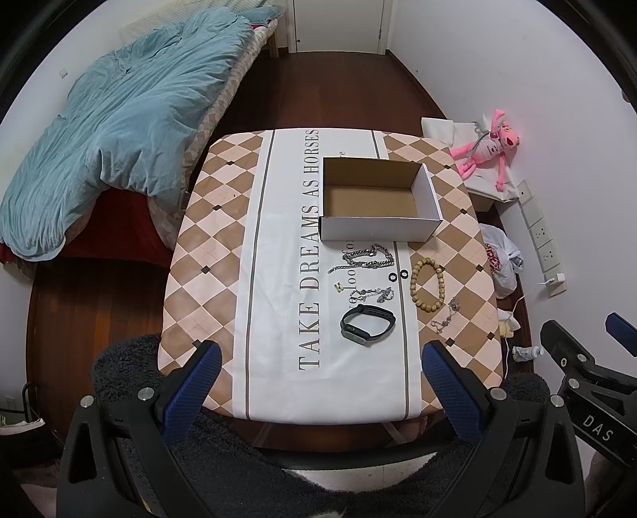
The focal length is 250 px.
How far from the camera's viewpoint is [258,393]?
0.302 metres

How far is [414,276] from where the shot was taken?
0.358 m

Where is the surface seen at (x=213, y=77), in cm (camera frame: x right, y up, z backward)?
(-31.9, 57.7, -50.6)

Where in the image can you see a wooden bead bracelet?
[428,284]

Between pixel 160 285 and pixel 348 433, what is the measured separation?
0.889 m

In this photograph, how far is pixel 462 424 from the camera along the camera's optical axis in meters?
0.066

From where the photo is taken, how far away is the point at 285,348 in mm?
327

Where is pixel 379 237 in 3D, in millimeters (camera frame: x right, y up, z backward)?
(94, 52, -375)

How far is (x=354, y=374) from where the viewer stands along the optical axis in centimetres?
31.4

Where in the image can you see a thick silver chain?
[368, 257]

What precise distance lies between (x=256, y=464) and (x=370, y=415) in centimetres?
17.1

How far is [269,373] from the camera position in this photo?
31.3 centimetres

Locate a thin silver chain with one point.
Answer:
[446,317]

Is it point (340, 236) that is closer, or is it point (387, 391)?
point (387, 391)

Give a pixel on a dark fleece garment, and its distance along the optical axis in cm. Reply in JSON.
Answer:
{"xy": [279, 470], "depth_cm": 24.7}

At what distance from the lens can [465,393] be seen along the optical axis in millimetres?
68

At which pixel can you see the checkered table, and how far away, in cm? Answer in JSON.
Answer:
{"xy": [223, 223], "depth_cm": 39.9}

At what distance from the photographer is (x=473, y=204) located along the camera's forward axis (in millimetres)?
815

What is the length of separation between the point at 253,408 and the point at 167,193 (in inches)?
16.94

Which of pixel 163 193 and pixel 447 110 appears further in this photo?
pixel 447 110

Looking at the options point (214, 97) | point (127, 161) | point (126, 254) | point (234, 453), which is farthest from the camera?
point (126, 254)

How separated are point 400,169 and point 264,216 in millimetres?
250

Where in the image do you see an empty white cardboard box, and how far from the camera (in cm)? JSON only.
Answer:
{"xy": [428, 199], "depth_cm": 35.5}
